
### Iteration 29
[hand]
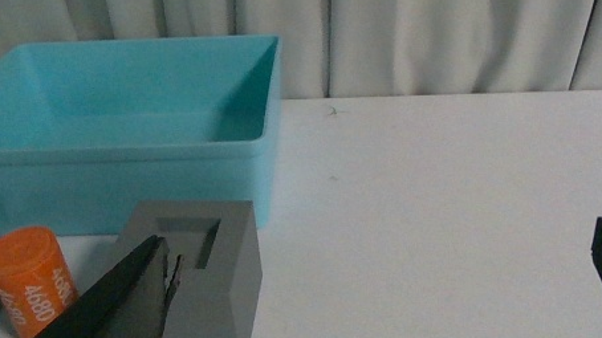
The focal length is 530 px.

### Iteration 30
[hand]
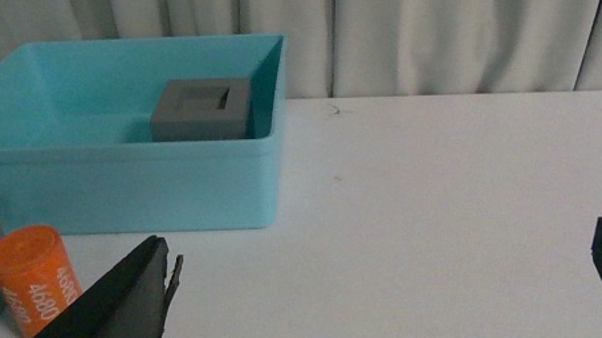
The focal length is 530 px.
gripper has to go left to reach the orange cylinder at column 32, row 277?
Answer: Yes
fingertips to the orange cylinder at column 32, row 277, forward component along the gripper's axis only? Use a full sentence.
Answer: The axial distance from the jaws to the orange cylinder at column 32, row 277 is 17.2 cm.
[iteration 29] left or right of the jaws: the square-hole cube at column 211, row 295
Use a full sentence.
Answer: Relative to the gripper, the square-hole cube at column 211, row 295 is on the left.
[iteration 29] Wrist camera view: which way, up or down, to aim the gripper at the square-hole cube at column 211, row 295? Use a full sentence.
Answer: In image space, the end effector points at the square-hole cube at column 211, row 295 after moving down.
